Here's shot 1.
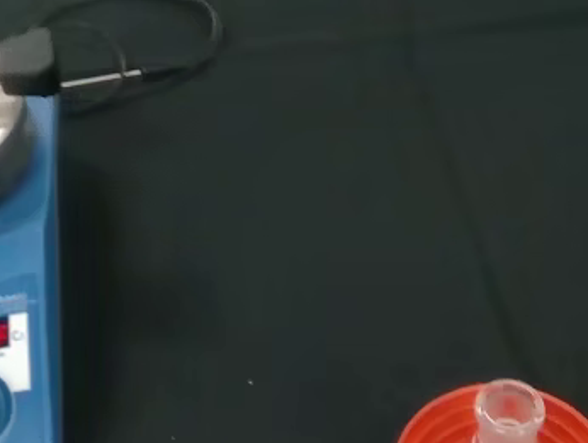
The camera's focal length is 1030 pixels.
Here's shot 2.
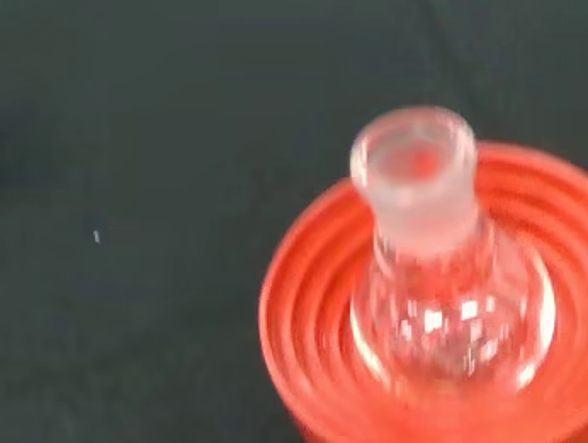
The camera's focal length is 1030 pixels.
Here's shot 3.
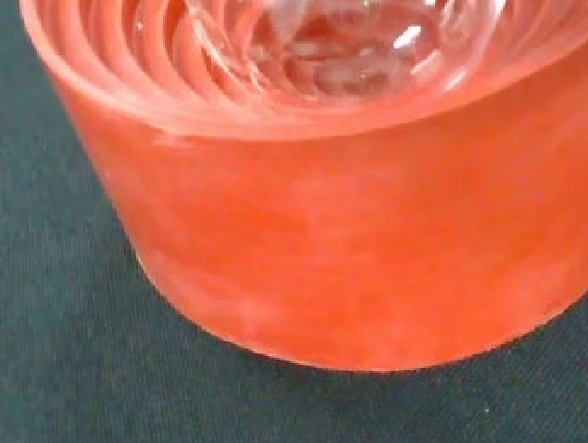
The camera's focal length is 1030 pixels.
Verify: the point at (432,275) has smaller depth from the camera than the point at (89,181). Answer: yes
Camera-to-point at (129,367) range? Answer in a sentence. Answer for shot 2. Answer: In camera coordinates, the point at (129,367) has a depth of 31.9cm.
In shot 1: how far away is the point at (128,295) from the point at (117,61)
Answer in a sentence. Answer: The straight-line distance between the point at (117,61) and the point at (128,295) is 22.8cm.
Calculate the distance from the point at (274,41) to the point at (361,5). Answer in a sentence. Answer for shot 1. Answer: The vector from the point at (274,41) to the point at (361,5) has a length of 7.8cm.
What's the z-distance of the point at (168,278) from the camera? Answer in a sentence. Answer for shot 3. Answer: The camera sees the point at (168,278) at a depth of 16.0cm.
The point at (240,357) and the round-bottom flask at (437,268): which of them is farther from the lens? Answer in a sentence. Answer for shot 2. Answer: Of the point at (240,357) and the round-bottom flask at (437,268), the one with the larger depth is the point at (240,357).
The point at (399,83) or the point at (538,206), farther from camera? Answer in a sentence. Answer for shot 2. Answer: Checking the point at (399,83) against the point at (538,206), the farther from the camera turns out to be the point at (399,83).
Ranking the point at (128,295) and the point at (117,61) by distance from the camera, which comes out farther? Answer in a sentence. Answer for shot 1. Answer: Of the point at (128,295) and the point at (117,61), the more remote from the camera is the point at (117,61).
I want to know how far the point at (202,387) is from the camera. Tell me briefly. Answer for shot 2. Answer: The point at (202,387) lies at roughly 30.8cm from the camera.
